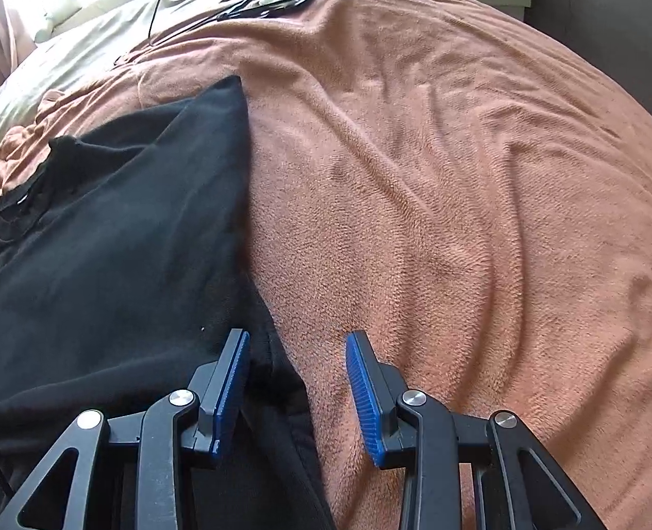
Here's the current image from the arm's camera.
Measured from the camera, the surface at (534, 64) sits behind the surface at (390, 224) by 5.3 cm.
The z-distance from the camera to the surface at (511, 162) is 18.3 cm.
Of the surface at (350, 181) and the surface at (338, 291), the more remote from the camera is the surface at (350, 181).
